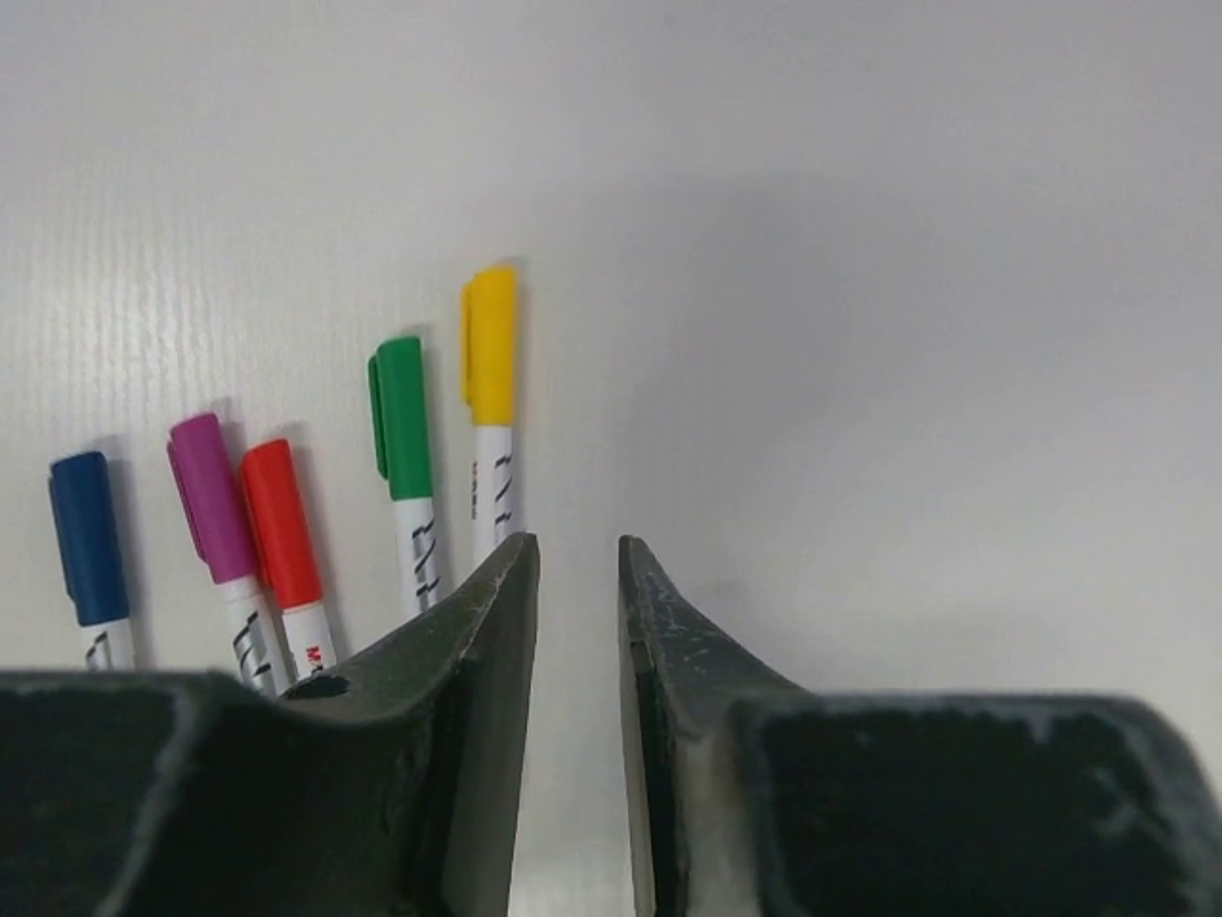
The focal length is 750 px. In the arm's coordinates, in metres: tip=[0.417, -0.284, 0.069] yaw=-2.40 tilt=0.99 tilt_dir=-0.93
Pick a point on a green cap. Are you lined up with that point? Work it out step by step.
Green cap: pixel (396, 367)
Going straight down, the gripper lands at: (585, 554)
Gap right in the picture ≈ -0.050 m
Gap up in the picture ≈ 0.047 m
Picture right, in the arm's axes = (cos(yaw), sin(yaw)) = (cos(-2.40), sin(-2.40)) = (-0.737, -0.675)
Picture up, in the arm's axes = (-sin(yaw), cos(yaw)) = (0.675, -0.737)
Move = gap right × picture right + gap up × picture up = -0.050 × (-0.737, -0.675) + 0.047 × (0.675, -0.737) = (0.069, -0.001) m
Target = tip + move = (0.417, -0.284) + (0.069, -0.001) = (0.486, -0.285) m
Length of the move = √(0.069² + (-0.001)²) = 0.069 m
Lined up (within 0.02 m)? 0.069 ≥ 0.02, so no
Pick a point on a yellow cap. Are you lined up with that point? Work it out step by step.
Yellow cap: pixel (489, 297)
Going straight down, the gripper lands at: (585, 554)
Gap right in the picture ≈ -0.026 m
Gap up in the picture ≈ 0.066 m
Picture right, in the arm's axes = (cos(yaw), sin(yaw)) = (cos(-2.40), sin(-2.40)) = (-0.737, -0.675)
Picture up, in the arm's axes = (-sin(yaw), cos(yaw)) = (0.675, -0.737)
Move = gap right × picture right + gap up × picture up = -0.026 × (-0.737, -0.675) + 0.066 × (0.675, -0.737) = (0.064, -0.031) m
Target = tip + move = (0.417, -0.284) + (0.064, -0.031) = (0.481, -0.315) m
Length of the move = √(0.064² + (-0.031)²) = 0.071 m
Lined up (within 0.02 m)? 0.071 ≥ 0.02, so no
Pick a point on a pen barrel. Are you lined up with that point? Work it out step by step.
Pen barrel: pixel (107, 640)
Going straight down, the gripper lands at: (585, 554)
Gap right in the picture ≈ -0.117 m
Gap up in the picture ≈ -0.021 m
Picture right, in the arm's axes = (cos(yaw), sin(yaw)) = (cos(-2.40), sin(-2.40)) = (-0.737, -0.675)
Picture up, in the arm's axes = (-sin(yaw), cos(yaw)) = (0.675, -0.737)
Move = gap right × picture right + gap up × picture up = -0.117 × (-0.737, -0.675) + (-0.021) × (0.675, -0.737) = (0.072, 0.094) m
Target = tip + move = (0.417, -0.284) + (0.072, 0.094) = (0.489, -0.190) m
Length of the move = √(0.072² + 0.094²) = 0.118 m
Lined up (within 0.02 m)? 0.118 ≥ 0.02, so no
